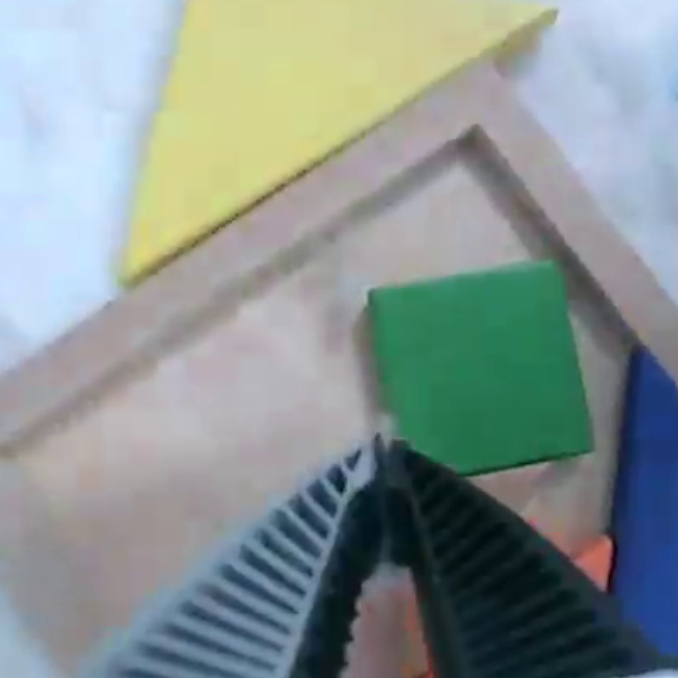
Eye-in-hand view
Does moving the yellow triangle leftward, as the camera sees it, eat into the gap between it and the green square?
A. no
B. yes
A

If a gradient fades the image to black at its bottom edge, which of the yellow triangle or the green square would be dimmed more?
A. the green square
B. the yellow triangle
A

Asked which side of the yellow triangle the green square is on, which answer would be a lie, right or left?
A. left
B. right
A

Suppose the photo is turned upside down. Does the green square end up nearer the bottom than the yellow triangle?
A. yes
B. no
B

